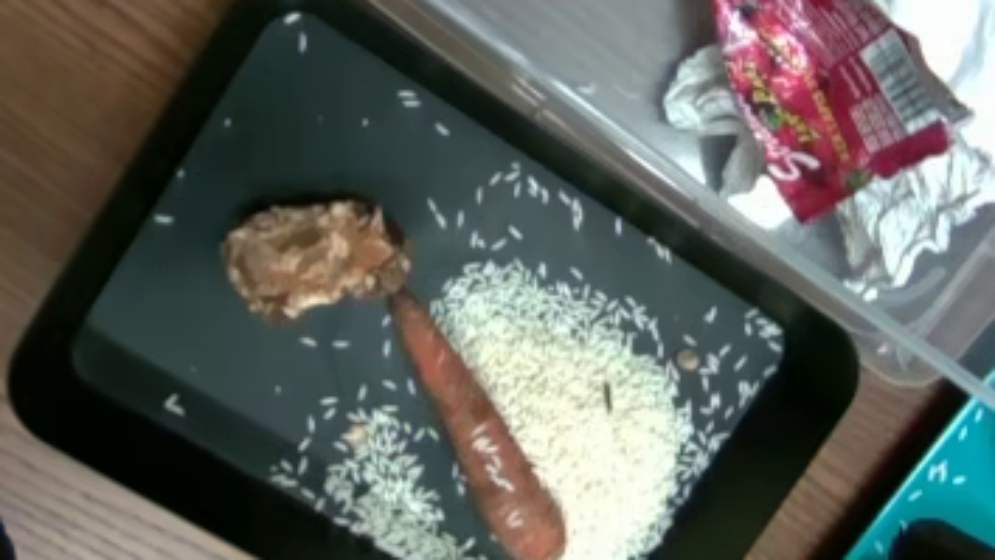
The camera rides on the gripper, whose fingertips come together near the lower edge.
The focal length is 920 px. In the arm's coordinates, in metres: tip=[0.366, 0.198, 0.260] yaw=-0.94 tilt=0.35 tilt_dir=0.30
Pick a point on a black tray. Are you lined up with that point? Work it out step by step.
Black tray: pixel (141, 339)
Going straight down, the gripper lands at: (373, 238)
Error right in the picture ≈ -0.088 m
Error up in the picture ≈ -0.041 m
Picture right, in the arm's axes = (cos(yaw), sin(yaw)) = (cos(-0.94), sin(-0.94)) = (0.590, -0.808)
Picture up, in the arm's axes = (-sin(yaw), cos(yaw)) = (0.808, 0.590)
Move = error right × picture right + error up × picture up = -0.088 × (0.590, -0.808) + (-0.041) × (0.808, 0.590) = (-0.085, 0.047) m
Target = tip + move = (0.366, 0.198) + (-0.085, 0.047) = (0.281, 0.245) m
Length of the move = √((-0.085)² + 0.047²) = 0.097 m
Lined up (within 0.02 m)? 0.097 ≥ 0.02, so no
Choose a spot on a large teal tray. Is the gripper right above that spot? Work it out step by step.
Large teal tray: pixel (971, 485)
Going straight down, the gripper lands at: (373, 238)
Error right in the picture ≈ 0.263 m
Error up in the picture ≈ -0.111 m
Picture right, in the arm's axes = (cos(yaw), sin(yaw)) = (cos(-0.94), sin(-0.94)) = (0.590, -0.808)
Picture up, in the arm's axes = (-sin(yaw), cos(yaw)) = (0.808, 0.590)
Move = error right × picture right + error up × picture up = 0.263 × (0.590, -0.808) + (-0.111) × (0.808, 0.590) = (0.065, -0.278) m
Target = tip + move = (0.366, 0.198) + (0.065, -0.278) = (0.431, -0.080) m
Length of the move = √(0.065² + (-0.278)²) = 0.285 m
Lined up (within 0.02 m)? 0.285 ≥ 0.02, so no
